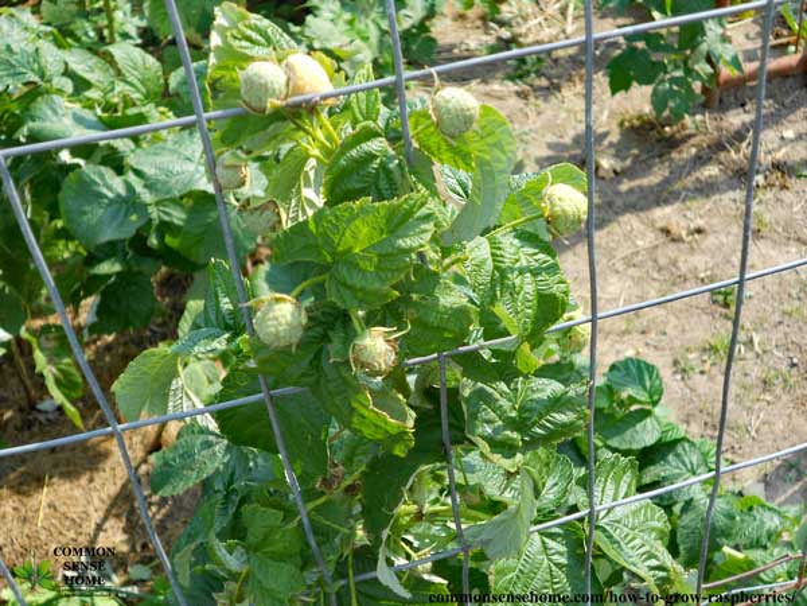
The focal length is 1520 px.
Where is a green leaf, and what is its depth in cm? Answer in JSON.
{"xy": [361, 247], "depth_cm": 71.3}
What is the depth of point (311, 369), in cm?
74.4
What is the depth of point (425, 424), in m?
0.816
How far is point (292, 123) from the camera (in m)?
0.711
